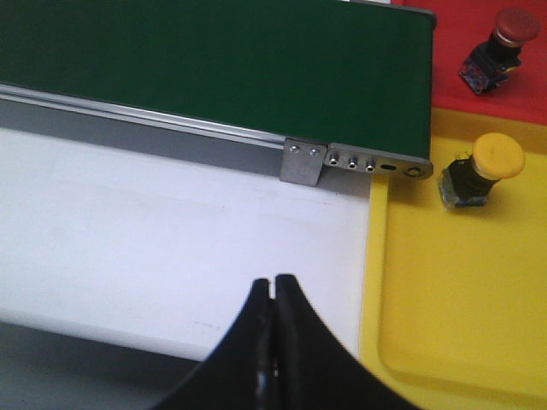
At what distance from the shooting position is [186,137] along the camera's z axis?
395 mm

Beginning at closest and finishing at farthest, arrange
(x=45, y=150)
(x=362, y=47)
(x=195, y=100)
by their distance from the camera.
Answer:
(x=195, y=100), (x=362, y=47), (x=45, y=150)

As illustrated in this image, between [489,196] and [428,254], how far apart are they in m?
0.09

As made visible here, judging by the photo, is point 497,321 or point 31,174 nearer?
point 497,321

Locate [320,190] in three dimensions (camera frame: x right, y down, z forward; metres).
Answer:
(0.045, -0.004, 0.378)

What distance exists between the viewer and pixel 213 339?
32.1cm

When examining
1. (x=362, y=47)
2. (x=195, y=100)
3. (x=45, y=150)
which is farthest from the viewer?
(x=45, y=150)

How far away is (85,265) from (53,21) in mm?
203

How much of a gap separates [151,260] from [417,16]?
31.1 centimetres

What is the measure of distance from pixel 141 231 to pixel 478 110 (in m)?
0.32

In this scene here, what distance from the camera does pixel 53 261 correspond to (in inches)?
13.41

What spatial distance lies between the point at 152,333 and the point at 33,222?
0.14 metres

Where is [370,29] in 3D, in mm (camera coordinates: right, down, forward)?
(86, -143, 366)

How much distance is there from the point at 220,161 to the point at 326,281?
0.14 meters

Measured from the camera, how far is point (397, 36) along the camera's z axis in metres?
0.36

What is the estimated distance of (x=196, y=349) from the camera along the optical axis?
0.32 m

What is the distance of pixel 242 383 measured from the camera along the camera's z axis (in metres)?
0.07

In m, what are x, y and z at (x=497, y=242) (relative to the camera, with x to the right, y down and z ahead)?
(0.193, 0.040, 0.362)

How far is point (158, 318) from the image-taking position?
326 mm

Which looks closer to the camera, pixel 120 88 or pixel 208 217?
pixel 120 88

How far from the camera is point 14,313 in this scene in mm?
323

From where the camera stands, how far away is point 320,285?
1.118 feet
